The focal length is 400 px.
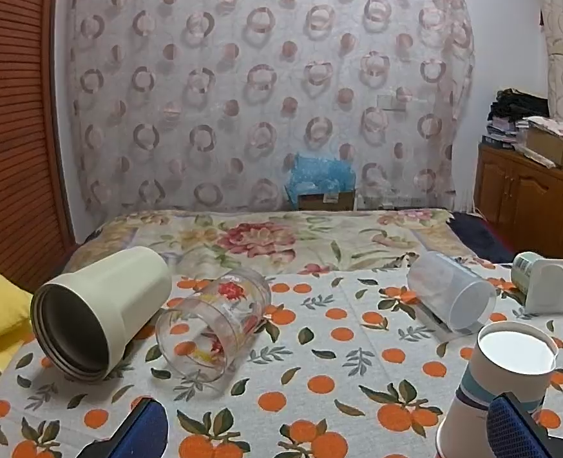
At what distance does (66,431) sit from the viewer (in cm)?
24.2

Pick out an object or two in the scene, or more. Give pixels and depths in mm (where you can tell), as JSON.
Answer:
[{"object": "clear plastic cup", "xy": [450, 293]}, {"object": "cream tumbler", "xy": [96, 310], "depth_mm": 274}, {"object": "printed glass", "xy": [212, 326]}, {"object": "white mug", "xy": [480, 408]}]

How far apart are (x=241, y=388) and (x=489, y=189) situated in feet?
7.375

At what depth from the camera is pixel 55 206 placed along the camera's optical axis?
1211 mm

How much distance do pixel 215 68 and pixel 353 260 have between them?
4.696ft

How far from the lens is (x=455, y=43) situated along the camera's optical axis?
1.975 metres

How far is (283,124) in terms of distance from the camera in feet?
7.072

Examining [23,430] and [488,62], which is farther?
[488,62]

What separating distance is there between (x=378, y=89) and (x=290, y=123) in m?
0.527

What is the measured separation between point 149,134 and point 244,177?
0.599 metres

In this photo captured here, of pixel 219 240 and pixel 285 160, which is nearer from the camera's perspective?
pixel 219 240

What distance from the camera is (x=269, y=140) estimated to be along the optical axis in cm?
217.7

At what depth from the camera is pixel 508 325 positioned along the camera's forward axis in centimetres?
21.0

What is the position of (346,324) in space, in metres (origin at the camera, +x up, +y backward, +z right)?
(-0.092, -0.371, 0.062)

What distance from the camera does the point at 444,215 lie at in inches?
60.28

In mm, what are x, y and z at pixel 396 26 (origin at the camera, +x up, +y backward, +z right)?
(1160, -1963, 601)

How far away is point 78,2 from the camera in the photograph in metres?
1.816
